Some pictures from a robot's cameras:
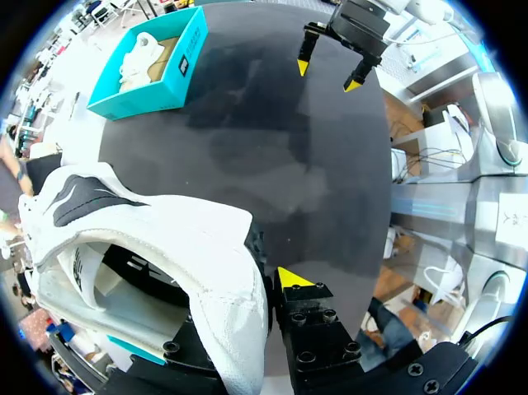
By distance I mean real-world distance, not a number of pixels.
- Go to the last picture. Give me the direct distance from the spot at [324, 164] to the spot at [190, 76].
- 464 mm
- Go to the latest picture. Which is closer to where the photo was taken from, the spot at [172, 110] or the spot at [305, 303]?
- The spot at [305, 303]
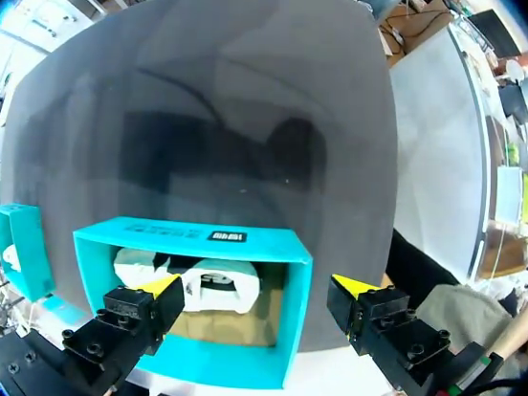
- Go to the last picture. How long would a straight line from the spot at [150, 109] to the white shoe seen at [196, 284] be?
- 346 mm
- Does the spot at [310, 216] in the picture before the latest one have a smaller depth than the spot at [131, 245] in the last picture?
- No
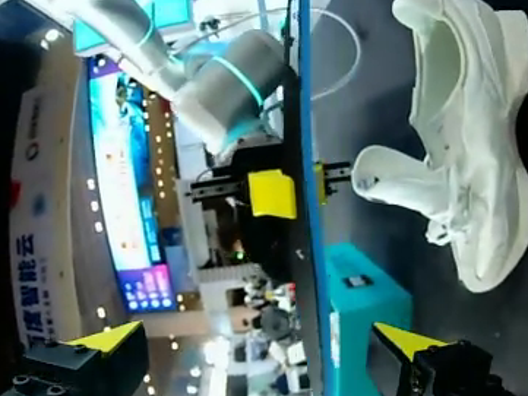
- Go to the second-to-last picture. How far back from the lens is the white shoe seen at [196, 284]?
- 276 mm
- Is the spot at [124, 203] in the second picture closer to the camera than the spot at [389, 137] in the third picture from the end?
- Yes
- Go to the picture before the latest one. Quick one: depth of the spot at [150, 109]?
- 340 mm
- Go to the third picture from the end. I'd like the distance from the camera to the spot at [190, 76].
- 384 mm
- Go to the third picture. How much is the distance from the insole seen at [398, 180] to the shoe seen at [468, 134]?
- 72 mm
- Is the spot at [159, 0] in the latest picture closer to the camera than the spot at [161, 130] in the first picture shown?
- No
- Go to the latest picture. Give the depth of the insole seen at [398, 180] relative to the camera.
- 208 mm
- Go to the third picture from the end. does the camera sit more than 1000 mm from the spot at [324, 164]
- No
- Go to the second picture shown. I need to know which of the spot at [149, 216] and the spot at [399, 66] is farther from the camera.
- The spot at [399, 66]
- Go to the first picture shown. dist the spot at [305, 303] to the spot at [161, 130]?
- 505 mm
